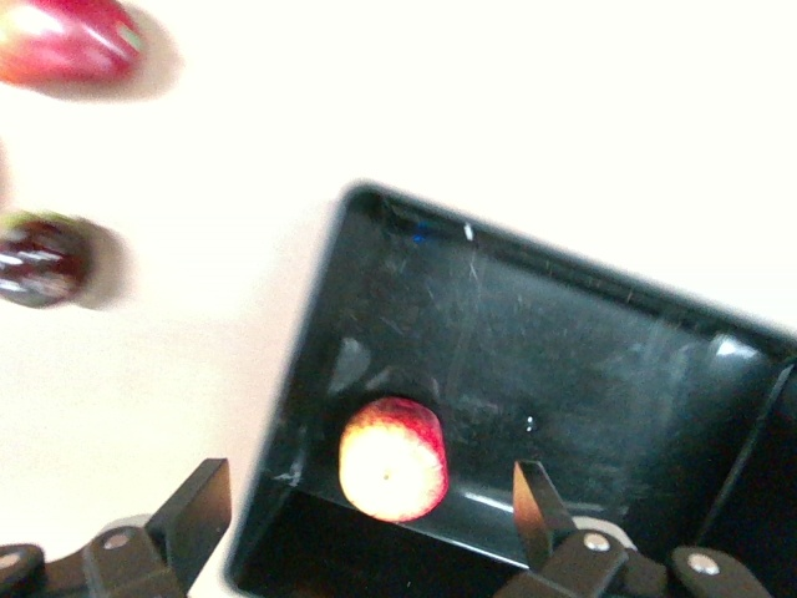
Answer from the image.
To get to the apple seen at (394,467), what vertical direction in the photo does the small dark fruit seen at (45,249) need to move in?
down
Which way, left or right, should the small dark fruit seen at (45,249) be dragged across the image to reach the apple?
right
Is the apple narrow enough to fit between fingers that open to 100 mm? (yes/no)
Yes.
